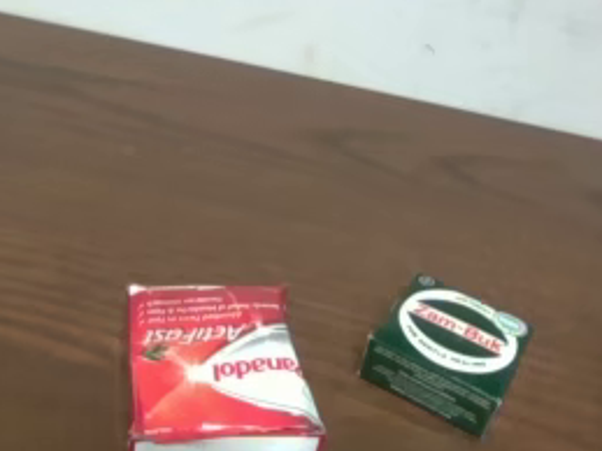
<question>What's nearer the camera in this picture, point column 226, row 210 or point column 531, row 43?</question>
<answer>Point column 226, row 210.</answer>
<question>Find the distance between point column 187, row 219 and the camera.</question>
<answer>Approximately 16.7 in.</answer>
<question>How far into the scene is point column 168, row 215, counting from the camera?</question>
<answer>Approximately 16.7 in.</answer>
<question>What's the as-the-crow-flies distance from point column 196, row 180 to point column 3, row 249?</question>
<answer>Approximately 4.8 in.</answer>
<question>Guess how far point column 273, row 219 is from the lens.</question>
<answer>Approximately 17.2 in.</answer>
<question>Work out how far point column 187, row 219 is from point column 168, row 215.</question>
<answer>Approximately 0.4 in.</answer>
